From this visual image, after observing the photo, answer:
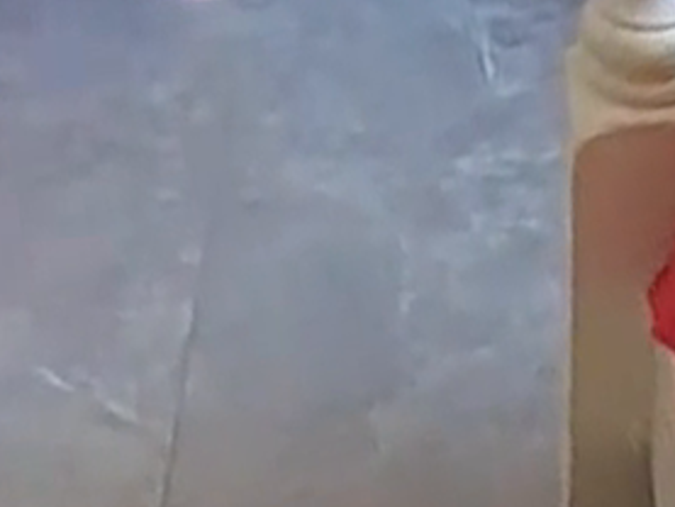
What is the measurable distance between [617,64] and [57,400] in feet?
1.828

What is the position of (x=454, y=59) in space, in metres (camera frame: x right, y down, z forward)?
(0.100, -0.166, 1.505)

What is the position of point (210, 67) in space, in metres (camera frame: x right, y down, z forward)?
(-0.105, -0.156, 1.492)

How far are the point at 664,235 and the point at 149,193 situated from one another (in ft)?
2.088

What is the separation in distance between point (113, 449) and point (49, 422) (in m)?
0.050

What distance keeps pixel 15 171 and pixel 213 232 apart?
0.546ft

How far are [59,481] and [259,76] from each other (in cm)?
45.2

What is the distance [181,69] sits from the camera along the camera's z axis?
1496 mm

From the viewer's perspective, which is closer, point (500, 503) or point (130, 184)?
point (500, 503)

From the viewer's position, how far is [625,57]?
2.579 ft

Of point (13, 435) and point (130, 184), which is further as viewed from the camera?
point (130, 184)

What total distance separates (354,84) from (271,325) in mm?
274

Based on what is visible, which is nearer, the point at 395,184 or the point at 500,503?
the point at 500,503

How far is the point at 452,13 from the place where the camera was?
156.5 cm

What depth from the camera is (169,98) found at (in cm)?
146.4

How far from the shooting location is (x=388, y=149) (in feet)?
4.632

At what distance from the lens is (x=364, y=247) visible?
1.322 meters

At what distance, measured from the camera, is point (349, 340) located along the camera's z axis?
4.144ft

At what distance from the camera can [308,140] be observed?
1.418 m

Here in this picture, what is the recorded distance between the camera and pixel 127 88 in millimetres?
1483

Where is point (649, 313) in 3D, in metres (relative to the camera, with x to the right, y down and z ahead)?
(0.151, 0.029, 0.849)
